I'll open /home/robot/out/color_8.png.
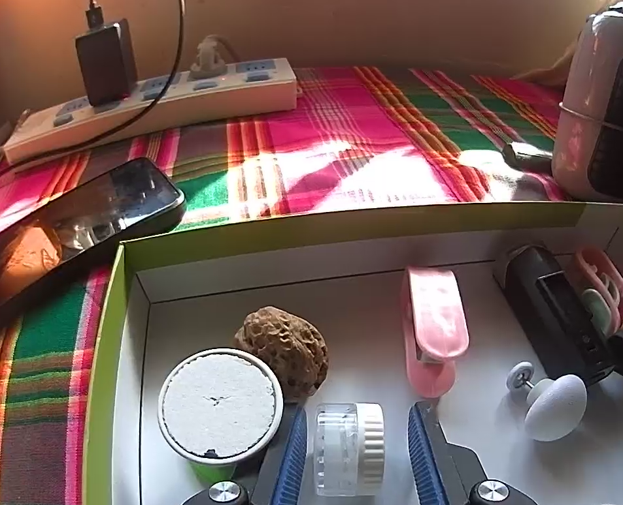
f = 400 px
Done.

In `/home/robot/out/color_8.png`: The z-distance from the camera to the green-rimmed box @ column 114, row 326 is 11.9 centimeters.
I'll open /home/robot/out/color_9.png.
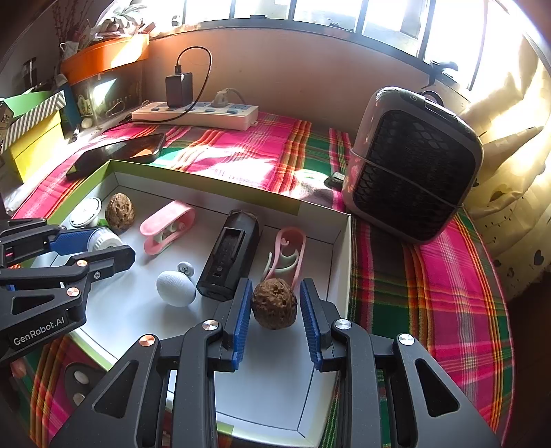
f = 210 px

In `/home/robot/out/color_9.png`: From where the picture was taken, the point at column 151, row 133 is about 29.4 centimeters away.
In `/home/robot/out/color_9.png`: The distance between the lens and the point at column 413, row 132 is 12.3 centimeters.
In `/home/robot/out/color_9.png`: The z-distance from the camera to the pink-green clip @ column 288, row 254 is 14.1 centimeters.
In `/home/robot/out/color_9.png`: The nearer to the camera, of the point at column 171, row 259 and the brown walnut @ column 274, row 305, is the brown walnut @ column 274, row 305.
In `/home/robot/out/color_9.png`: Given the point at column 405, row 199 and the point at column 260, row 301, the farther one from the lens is the point at column 405, row 199.
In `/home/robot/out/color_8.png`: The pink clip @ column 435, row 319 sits 12.4 centimeters from the camera.
